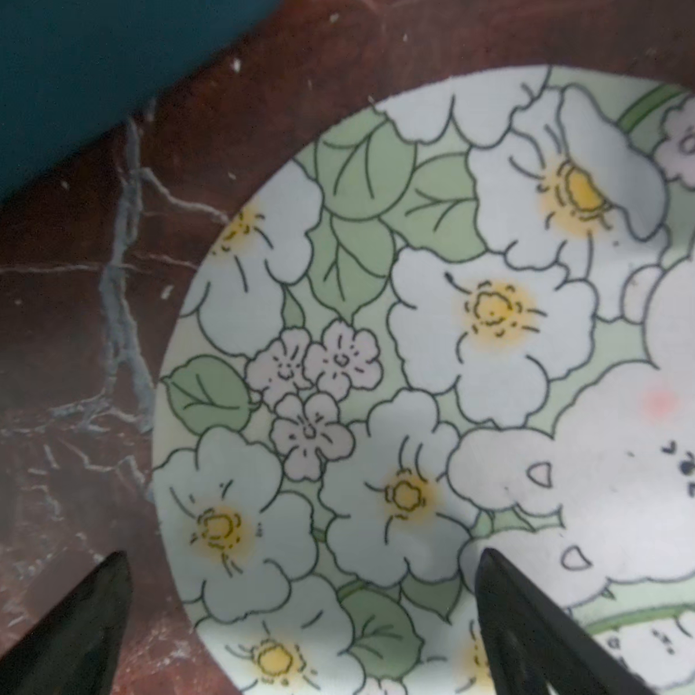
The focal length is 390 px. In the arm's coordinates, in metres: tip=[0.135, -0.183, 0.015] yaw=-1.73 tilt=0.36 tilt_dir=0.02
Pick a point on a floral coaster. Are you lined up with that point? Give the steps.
Floral coaster: at (501, 341)
Going straight down, the gripper lands at: (303, 546)
Offset right in the image ≈ 0.047 m
Offset up in the image ≈ 0.051 m
Image right, in the arm's axes = (cos(yaw), sin(yaw)) = (cos(-1.73), sin(-1.73)) = (-0.159, -0.987)
Image up, in the arm's axes = (-sin(yaw), cos(yaw)) = (0.987, -0.159)
Move = offset right · image right + offset up · image up = 0.047 · (-0.159, -0.987) + 0.051 · (0.987, -0.159) = (0.043, -0.054) m
New position = tip + move = (0.135, -0.183) + (0.043, -0.054) = (0.178, -0.237) m
Length of the move = √(0.043² + (-0.054)²) = 0.069 m
Lined up (within 0.02 m)? 0.069 ≥ 0.02, so no
